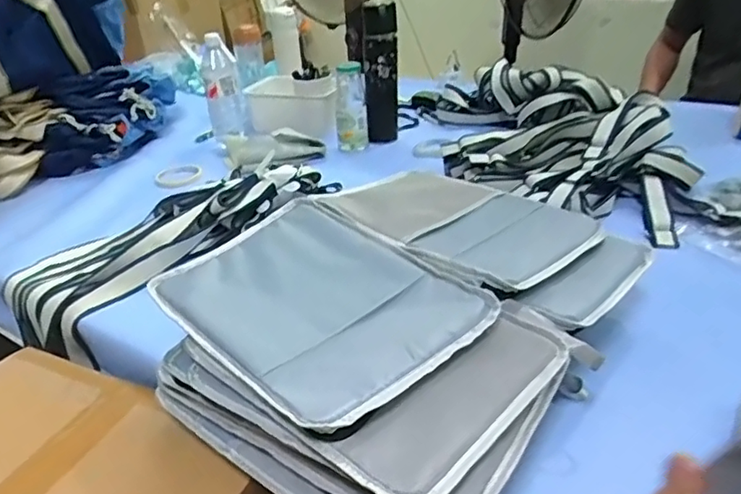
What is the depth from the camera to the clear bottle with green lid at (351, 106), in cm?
122.0
